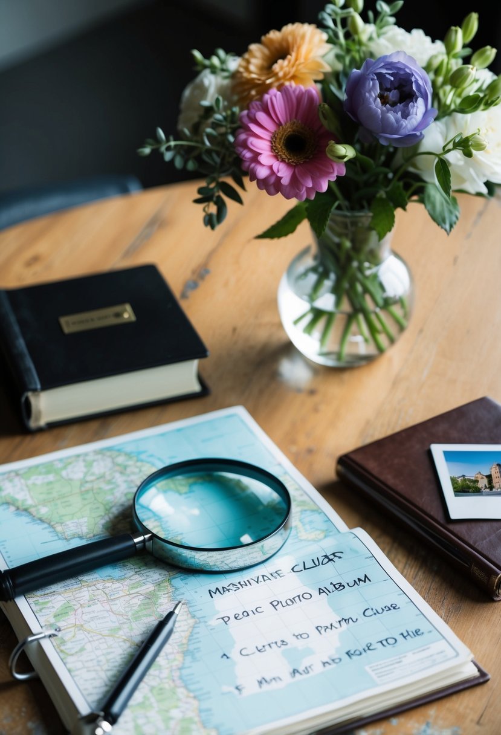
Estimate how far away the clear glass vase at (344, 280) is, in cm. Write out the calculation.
Endpoints: (342, 211), (342, 368)
Actual size ≈ 20.8 cm
Size in the image = 368 − 211 = 157 px
Focal length ≈ 820 px
Depth = focal length × actual size / size in the image = 820 × 20.8 / 157 = 108.6 cm
